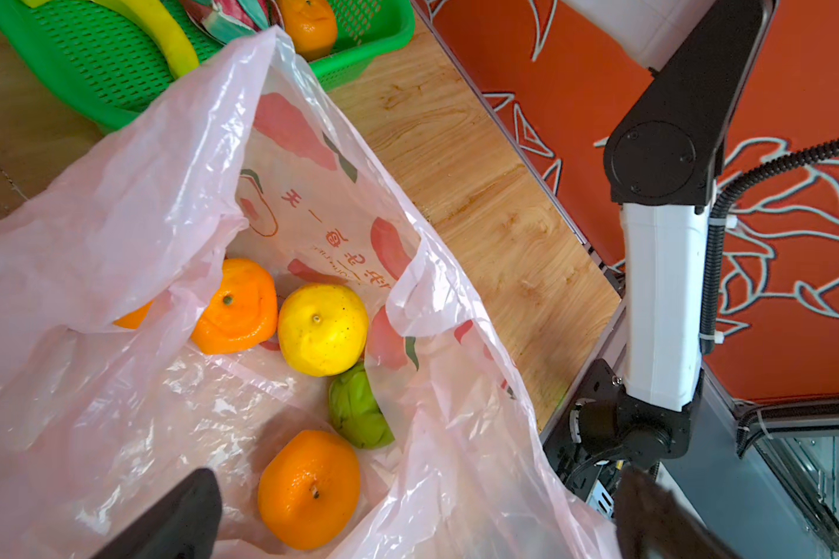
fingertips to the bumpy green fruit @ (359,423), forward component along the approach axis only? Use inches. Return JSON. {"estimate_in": 6.7}
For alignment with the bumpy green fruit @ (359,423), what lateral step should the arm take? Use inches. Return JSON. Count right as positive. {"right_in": -1.6}
